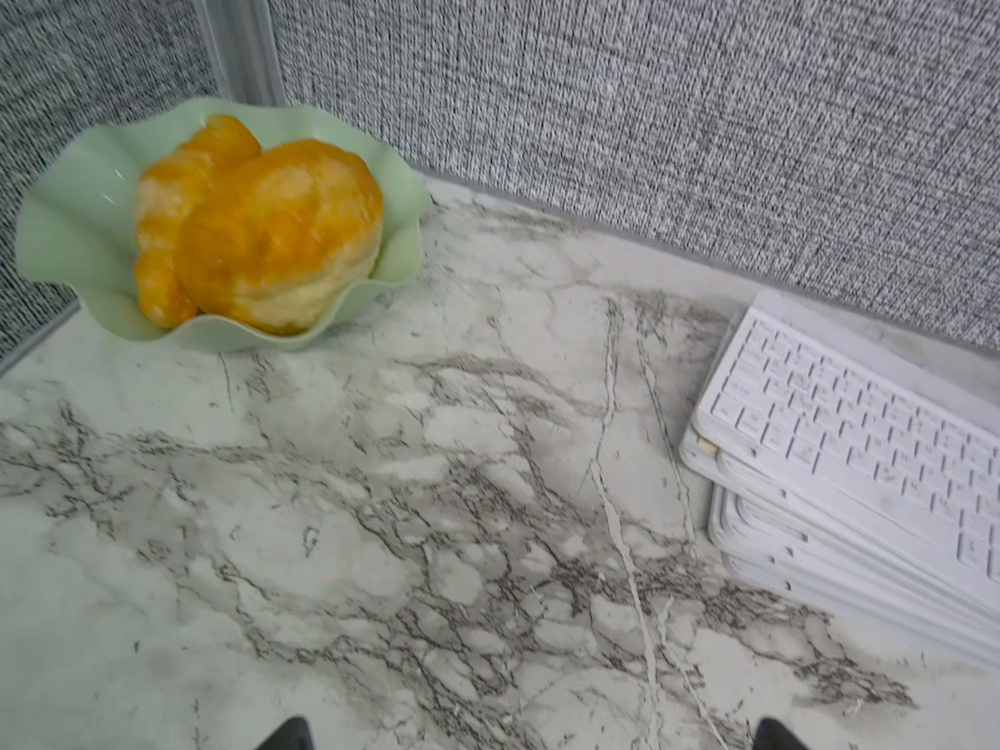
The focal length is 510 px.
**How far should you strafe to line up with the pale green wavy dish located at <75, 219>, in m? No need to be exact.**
Left 0.26 m

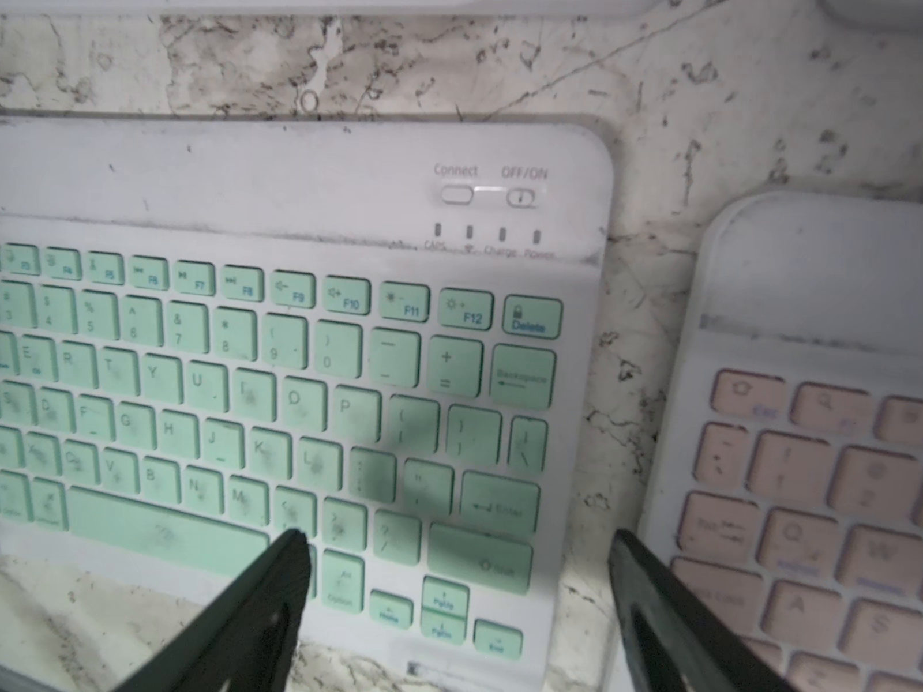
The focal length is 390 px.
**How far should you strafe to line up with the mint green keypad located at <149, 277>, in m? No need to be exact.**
Left 0.10 m

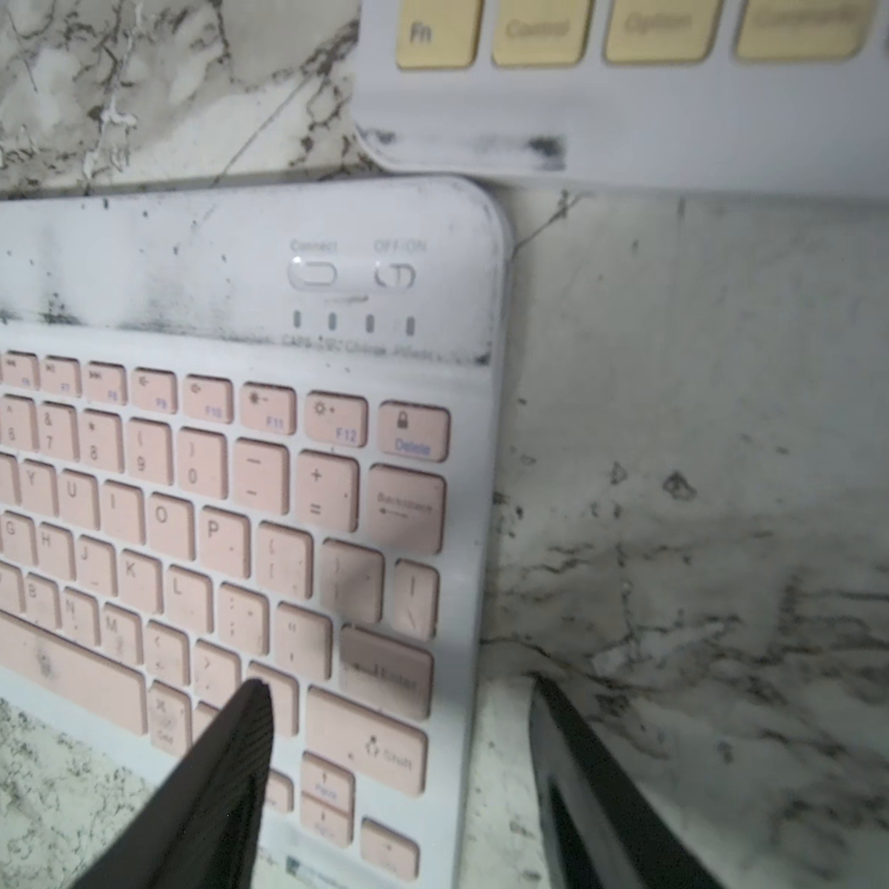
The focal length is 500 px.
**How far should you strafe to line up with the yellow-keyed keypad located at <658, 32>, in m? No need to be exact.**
Right 0.04 m

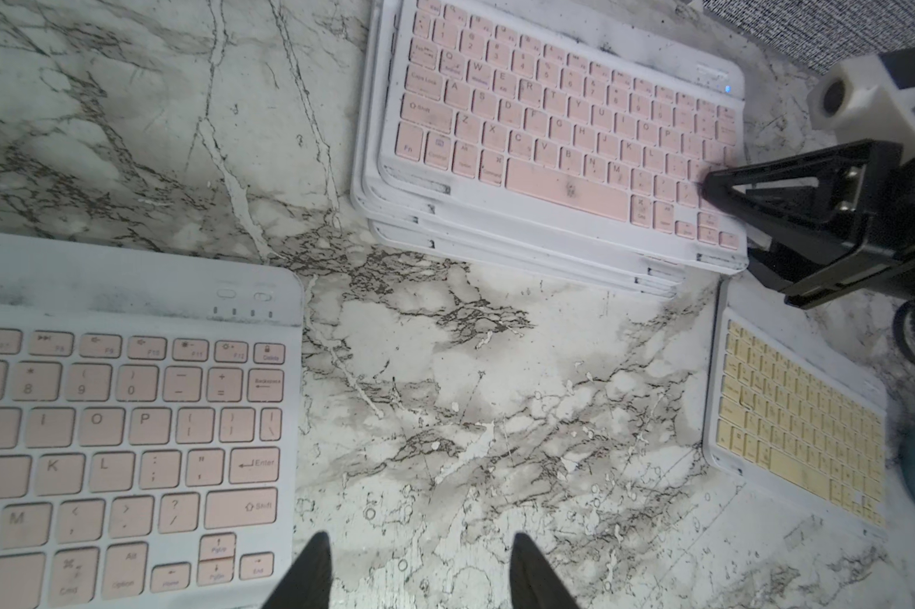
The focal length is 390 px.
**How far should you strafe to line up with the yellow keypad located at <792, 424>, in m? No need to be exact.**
Right 0.32 m

